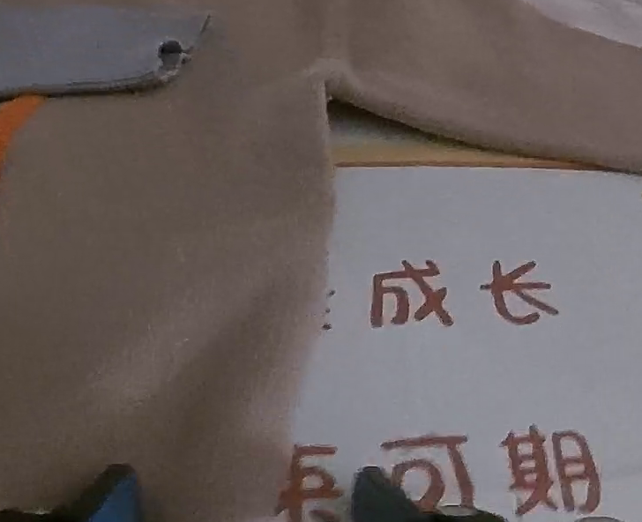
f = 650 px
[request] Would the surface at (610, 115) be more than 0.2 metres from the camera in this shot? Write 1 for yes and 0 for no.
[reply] 1
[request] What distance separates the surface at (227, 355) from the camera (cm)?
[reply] 18
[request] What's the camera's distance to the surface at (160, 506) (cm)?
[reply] 14
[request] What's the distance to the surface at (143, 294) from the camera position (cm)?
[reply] 19
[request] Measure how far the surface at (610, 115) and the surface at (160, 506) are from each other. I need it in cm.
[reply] 25
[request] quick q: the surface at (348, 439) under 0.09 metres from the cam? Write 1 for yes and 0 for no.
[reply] 0
